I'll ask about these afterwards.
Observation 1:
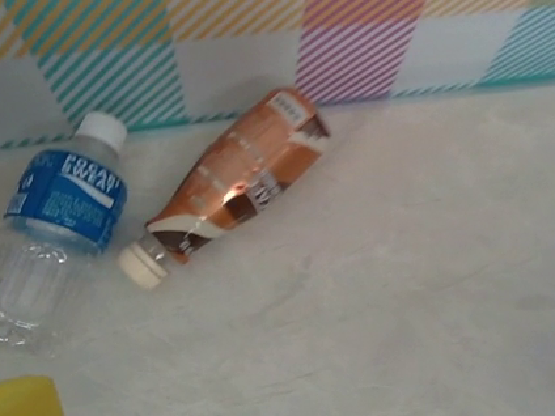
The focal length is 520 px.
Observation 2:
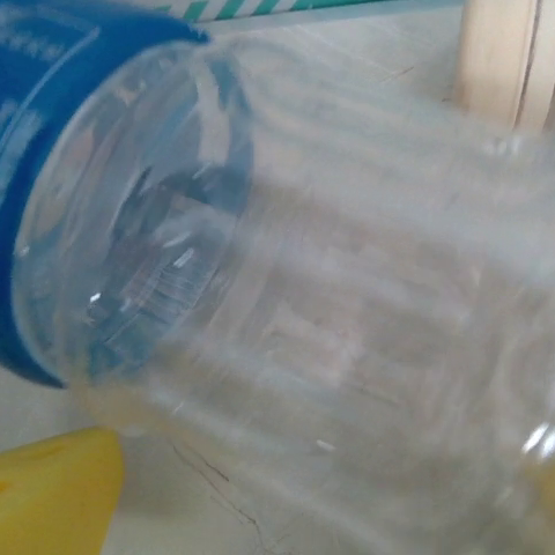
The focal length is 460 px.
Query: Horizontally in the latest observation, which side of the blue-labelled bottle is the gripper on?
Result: Left
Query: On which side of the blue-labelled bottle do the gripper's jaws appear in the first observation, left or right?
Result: Right
